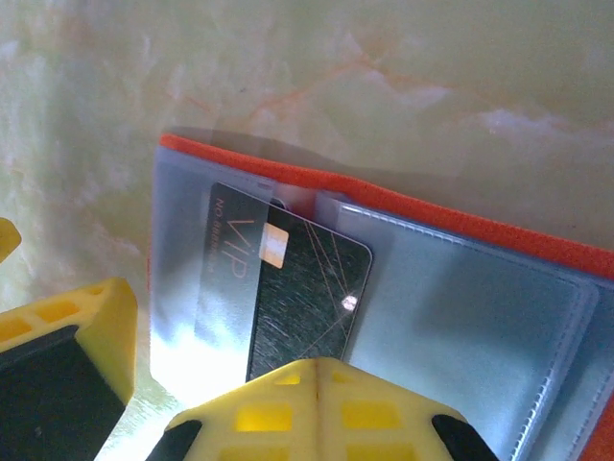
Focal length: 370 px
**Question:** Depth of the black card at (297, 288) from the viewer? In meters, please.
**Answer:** 0.11 meters

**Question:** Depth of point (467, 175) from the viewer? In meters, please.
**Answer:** 0.09 meters

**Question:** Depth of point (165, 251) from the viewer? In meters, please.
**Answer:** 0.14 meters

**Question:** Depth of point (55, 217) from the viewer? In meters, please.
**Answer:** 0.19 meters

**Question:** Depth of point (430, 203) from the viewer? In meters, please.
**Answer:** 0.09 meters

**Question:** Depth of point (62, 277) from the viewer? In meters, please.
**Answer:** 0.20 meters

